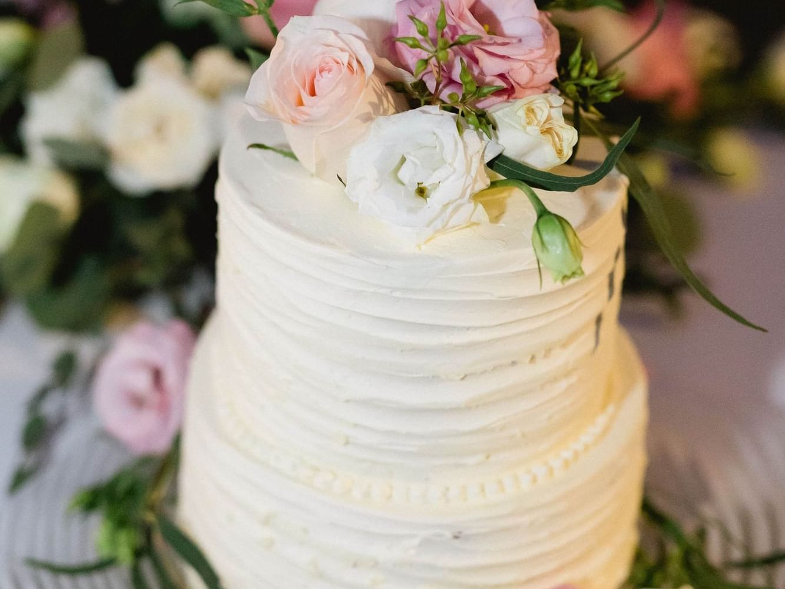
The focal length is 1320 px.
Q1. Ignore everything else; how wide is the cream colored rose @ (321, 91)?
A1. About 2.3 in

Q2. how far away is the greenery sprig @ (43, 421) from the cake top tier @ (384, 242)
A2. About 12.3 in

